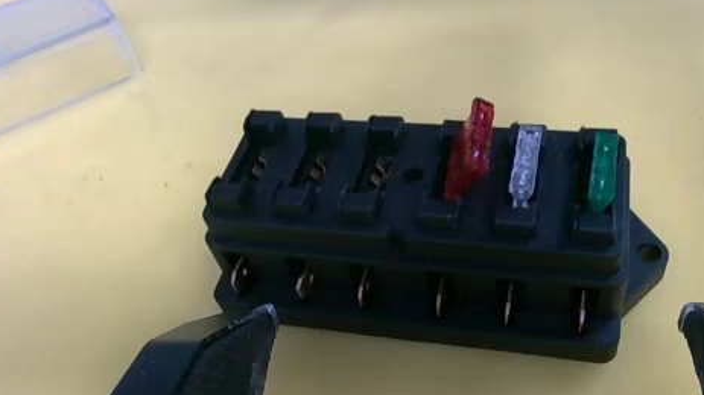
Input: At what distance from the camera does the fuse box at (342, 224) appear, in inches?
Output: Its depth is about 5.0 in.
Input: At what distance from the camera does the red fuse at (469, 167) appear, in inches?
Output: Its depth is about 4.9 in.
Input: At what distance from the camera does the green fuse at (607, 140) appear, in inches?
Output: Its depth is about 5.0 in.
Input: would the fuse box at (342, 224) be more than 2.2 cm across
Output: yes
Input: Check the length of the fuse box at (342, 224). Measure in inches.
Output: It's about 4.2 in long.
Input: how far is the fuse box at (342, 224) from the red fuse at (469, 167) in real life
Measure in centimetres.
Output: Straight line: 2.9 cm.
